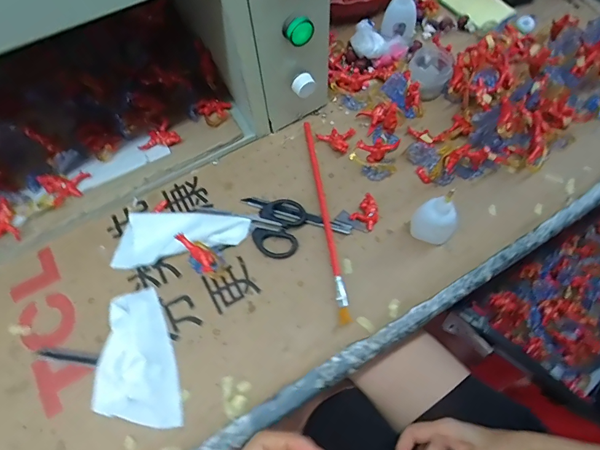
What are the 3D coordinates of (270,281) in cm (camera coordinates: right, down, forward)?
(-3.2, 6.1, 43.8)

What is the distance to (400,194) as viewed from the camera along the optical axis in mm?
470

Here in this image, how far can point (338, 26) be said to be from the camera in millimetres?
575

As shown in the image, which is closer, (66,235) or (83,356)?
(83,356)

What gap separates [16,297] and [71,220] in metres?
0.095

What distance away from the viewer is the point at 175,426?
0.380m

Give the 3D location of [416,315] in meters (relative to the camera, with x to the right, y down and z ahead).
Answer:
(0.125, 0.097, 0.417)

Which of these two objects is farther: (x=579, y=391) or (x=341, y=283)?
(x=579, y=391)

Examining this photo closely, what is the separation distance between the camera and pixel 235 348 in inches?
16.00

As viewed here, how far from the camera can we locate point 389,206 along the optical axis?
46.4cm

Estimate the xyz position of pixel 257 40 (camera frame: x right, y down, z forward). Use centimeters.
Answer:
(-4.0, -17.9, 39.0)

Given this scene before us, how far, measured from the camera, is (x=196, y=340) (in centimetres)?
41.3

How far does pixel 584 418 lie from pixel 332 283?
47.7cm

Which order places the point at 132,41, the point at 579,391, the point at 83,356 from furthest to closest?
the point at 579,391
the point at 132,41
the point at 83,356

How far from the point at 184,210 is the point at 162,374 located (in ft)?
0.598

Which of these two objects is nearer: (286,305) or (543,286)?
(286,305)

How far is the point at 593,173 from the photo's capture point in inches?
18.88

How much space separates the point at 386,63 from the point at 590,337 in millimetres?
514

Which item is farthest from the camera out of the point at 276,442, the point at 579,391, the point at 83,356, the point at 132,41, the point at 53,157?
the point at 579,391

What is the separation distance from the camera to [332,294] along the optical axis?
1.380ft

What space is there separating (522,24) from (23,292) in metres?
0.735

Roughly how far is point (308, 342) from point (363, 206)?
16.2 cm

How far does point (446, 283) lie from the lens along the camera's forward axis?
1.443 ft
